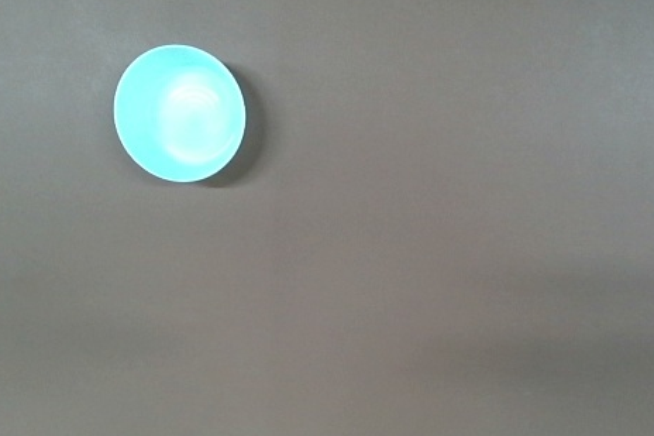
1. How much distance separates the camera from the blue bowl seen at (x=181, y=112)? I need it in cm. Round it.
Approximately 52 cm.
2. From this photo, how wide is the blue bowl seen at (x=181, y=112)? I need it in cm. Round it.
Just about 12 cm.
